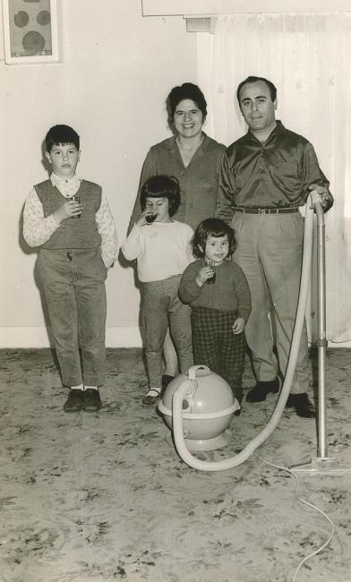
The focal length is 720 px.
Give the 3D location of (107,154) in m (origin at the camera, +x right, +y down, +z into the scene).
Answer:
(-0.42, -0.85, 4.47)

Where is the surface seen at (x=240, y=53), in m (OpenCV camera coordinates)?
(0.38, -1.38, 4.16)

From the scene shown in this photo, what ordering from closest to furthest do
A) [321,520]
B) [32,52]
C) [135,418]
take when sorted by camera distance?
[321,520]
[135,418]
[32,52]

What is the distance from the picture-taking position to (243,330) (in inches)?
134

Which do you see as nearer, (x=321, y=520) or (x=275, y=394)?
(x=321, y=520)

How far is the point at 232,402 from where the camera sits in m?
2.91

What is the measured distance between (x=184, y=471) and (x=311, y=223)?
108cm

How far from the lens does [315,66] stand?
4.18m

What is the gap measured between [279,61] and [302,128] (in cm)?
41

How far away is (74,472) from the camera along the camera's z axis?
279 centimetres

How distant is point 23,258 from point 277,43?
206cm

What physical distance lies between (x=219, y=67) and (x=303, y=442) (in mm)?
2285

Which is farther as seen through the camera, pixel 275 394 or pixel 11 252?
pixel 11 252

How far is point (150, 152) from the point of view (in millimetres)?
3602

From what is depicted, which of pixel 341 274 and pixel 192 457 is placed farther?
pixel 341 274

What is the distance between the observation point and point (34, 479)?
2.74 meters

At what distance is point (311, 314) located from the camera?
4.45 metres

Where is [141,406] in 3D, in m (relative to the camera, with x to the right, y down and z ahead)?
(-0.17, 0.57, 3.54)

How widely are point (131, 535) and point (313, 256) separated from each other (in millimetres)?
2540

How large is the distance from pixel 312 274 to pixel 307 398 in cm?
125

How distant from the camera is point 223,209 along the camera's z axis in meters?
3.35

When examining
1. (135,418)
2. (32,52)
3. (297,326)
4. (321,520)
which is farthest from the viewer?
(32,52)

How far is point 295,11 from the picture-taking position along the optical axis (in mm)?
4090
